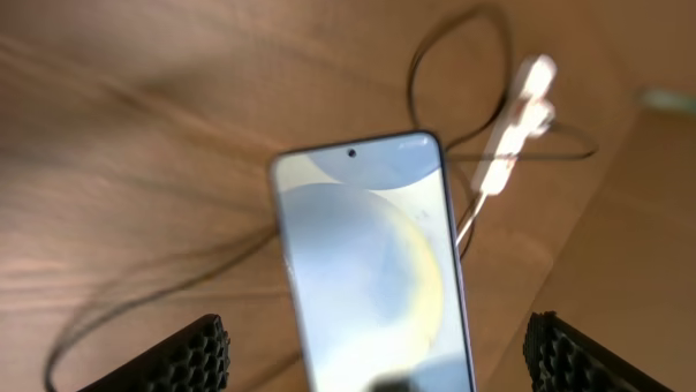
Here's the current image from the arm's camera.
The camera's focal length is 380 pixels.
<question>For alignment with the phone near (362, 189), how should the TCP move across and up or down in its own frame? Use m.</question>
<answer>0.002m left / 0.007m up</answer>
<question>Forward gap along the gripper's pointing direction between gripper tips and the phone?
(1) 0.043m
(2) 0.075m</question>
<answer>2</answer>
